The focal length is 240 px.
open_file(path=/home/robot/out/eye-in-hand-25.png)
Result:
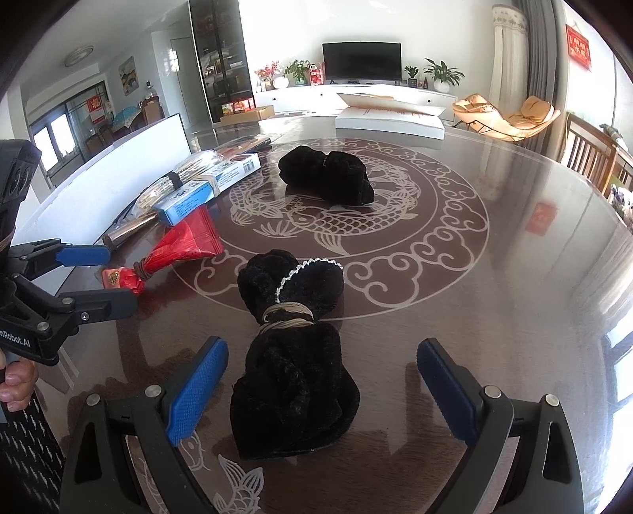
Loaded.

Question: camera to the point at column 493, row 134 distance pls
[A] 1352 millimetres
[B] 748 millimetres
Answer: [A] 1352 millimetres

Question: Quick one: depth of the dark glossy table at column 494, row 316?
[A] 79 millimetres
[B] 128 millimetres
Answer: [B] 128 millimetres

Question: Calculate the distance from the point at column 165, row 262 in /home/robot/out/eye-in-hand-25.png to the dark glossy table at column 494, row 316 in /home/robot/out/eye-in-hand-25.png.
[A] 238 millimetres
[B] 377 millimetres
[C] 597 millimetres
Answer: [A] 238 millimetres

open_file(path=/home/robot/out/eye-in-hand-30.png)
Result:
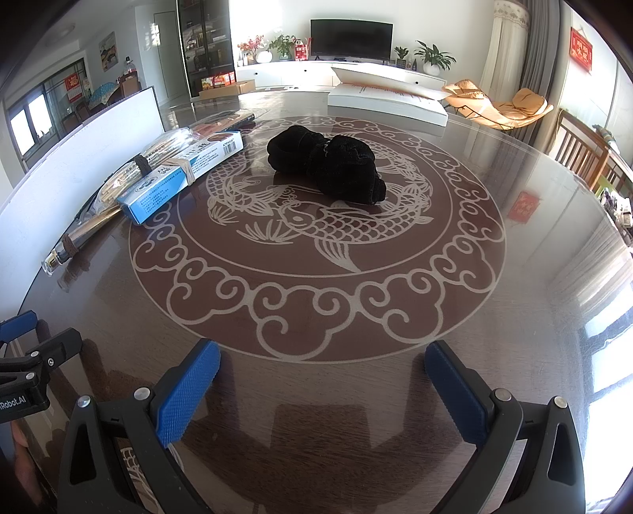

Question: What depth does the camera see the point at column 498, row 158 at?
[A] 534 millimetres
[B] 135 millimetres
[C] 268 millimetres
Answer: [C] 268 millimetres

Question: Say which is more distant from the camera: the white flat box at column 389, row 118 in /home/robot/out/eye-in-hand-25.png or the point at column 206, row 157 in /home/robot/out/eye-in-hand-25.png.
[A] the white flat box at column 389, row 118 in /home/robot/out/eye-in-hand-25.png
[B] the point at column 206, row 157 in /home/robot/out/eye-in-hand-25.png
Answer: [A] the white flat box at column 389, row 118 in /home/robot/out/eye-in-hand-25.png

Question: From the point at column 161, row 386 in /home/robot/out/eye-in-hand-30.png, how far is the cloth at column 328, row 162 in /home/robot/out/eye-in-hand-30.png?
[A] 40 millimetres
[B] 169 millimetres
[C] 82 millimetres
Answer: [B] 169 millimetres

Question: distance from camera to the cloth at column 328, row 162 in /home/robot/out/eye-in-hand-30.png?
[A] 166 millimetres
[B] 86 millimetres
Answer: [A] 166 millimetres

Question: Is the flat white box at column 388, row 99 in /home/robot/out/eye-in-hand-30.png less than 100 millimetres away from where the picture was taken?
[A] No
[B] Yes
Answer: [A] No

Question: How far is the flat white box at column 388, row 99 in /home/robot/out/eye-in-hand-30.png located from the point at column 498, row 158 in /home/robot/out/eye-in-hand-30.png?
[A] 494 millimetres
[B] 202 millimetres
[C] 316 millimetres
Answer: [B] 202 millimetres

